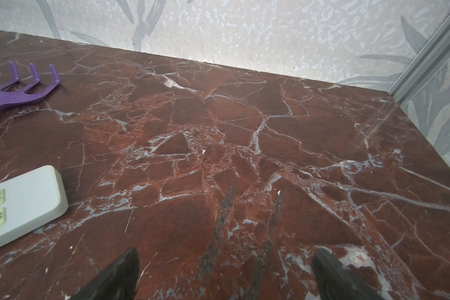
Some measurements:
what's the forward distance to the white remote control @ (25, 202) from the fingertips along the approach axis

5.7 cm.

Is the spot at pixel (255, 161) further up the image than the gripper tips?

Yes.

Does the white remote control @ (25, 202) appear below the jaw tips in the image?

No.

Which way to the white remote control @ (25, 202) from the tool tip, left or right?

Left.

